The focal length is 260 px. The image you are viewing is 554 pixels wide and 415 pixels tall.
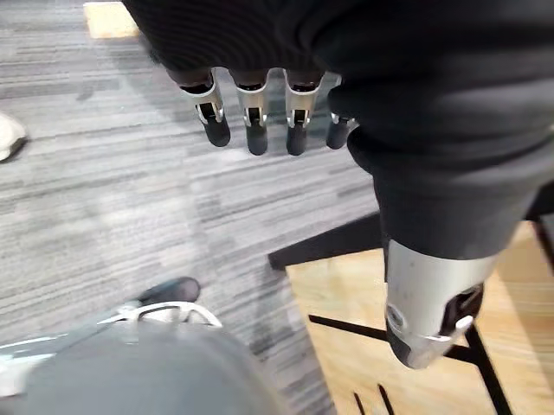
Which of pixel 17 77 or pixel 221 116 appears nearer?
pixel 221 116

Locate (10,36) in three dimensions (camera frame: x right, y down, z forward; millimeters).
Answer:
(-632, -413, 587)

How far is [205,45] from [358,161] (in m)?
0.057

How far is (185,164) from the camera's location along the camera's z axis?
2.093 ft

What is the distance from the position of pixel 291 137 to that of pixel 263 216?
0.488 m

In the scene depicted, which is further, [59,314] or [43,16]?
[43,16]

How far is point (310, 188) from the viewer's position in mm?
742

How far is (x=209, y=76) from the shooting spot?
114mm

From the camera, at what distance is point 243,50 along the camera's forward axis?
0.261ft

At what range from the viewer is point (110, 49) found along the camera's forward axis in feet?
2.145

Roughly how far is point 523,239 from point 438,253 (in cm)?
17.3

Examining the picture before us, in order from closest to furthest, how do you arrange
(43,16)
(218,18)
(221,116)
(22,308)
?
1. (218,18)
2. (221,116)
3. (22,308)
4. (43,16)

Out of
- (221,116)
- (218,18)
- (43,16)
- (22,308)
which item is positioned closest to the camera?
(218,18)

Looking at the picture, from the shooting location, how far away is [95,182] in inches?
22.31

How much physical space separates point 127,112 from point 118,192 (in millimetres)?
199

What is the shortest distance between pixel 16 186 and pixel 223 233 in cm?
41.7

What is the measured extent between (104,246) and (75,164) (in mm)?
190

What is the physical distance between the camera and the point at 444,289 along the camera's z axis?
73 millimetres

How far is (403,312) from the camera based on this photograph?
0.282 feet

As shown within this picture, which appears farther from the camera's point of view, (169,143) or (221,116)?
(169,143)

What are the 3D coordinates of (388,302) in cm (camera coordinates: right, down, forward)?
(3.7, 3.1, 9.3)

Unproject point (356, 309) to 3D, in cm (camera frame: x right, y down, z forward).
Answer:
(12.0, 15.7, 43.9)

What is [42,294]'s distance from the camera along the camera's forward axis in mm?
487
